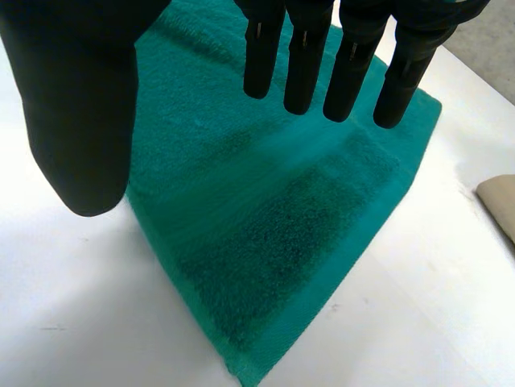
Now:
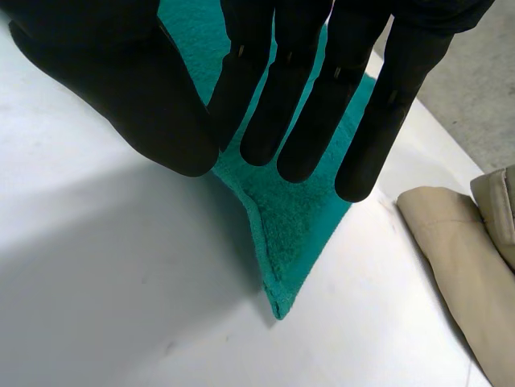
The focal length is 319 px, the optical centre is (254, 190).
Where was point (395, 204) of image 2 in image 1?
[475, 192]
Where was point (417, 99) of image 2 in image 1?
[487, 82]
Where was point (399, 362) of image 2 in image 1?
[491, 322]
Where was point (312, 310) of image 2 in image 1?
[417, 280]
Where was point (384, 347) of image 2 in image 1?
[477, 309]
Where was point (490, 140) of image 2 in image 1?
out of view
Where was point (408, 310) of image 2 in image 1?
[495, 282]
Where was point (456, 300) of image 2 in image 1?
out of view
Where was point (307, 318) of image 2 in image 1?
[414, 286]
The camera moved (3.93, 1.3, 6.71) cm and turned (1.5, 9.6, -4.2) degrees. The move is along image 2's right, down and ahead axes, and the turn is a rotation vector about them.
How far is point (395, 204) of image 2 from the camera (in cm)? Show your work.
Match in image 1: (475, 192)
Lens distortion: small
With the camera's turn undone = (475, 192) rotated by (-1.5, -9.6, 4.2) degrees = (403, 213)
Disparity in y = 213 - 204 = 9 px, too small to triangulate
Depth by eye ≈ 27.2 cm
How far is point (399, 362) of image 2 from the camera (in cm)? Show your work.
Match in image 1: (491, 322)
Lens distortion: small
With the camera's turn undone = (491, 322) rotated by (-1.5, -9.6, 4.2) degrees = (409, 332)
Disparity in y = 332 - 362 = -30 px
Pixels from centre = 332 - 190 = 142 px
Depth = (focal length × move down - pixels from centre × move ahead) / disparity = (319 × 1.3 - 142 × 6.71) / (-30) = (414.7 - 952.82) / (-30) = -538.12 / (-30) = 17.9 cm
